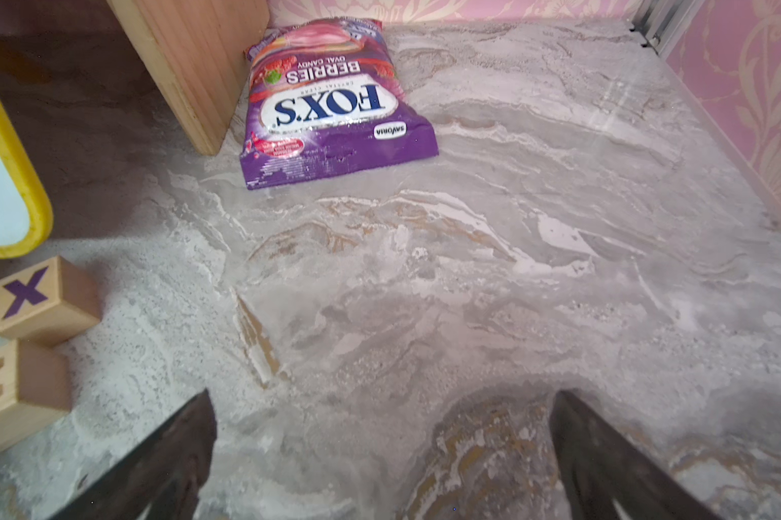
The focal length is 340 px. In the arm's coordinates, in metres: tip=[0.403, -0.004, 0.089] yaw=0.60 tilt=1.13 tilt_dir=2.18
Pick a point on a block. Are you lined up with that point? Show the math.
Block: pixel (3, 396)
Going straight down, the gripper lands at: (381, 450)
Offset right in the picture ≈ -0.157 m
Offset up in the picture ≈ 0.014 m
Picture right, in the arm's axes = (cos(yaw), sin(yaw)) = (cos(0.60), sin(0.60)) = (0.825, 0.565)
Picture up, in the arm's axes = (-sin(yaw), cos(yaw)) = (-0.565, 0.825)
Move = offset right × picture right + offset up × picture up = -0.157 × (0.825, 0.565) + 0.014 × (-0.565, 0.825) = (-0.137, -0.077) m
New position = tip + move = (0.403, -0.004) + (-0.137, -0.077) = (0.266, -0.081) m
Distance to move = √((-0.137)² + (-0.077)²) = 0.157 m
Lined up (within 0.02 m)? 0.157 ≥ 0.02, so no
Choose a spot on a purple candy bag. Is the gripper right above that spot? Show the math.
Purple candy bag: pixel (331, 121)
Going straight down, the gripper lands at: (381, 450)
Offset right in the picture ≈ -0.033 m
Offset up in the picture ≈ 0.175 m
Picture right, in the arm's axes = (cos(yaw), sin(yaw)) = (cos(0.60), sin(0.60)) = (0.825, 0.565)
Picture up, in the arm's axes = (-sin(yaw), cos(yaw)) = (-0.565, 0.825)
Move = offset right × picture right + offset up × picture up = -0.033 × (0.825, 0.565) + 0.175 × (-0.565, 0.825) = (-0.126, 0.126) m
New position = tip + move = (0.403, -0.004) + (-0.126, 0.126) = (0.277, 0.122) m
Distance to move = √((-0.126)² + 0.126²) = 0.178 m
Lined up (within 0.02 m)? 0.178 ≥ 0.02, so no
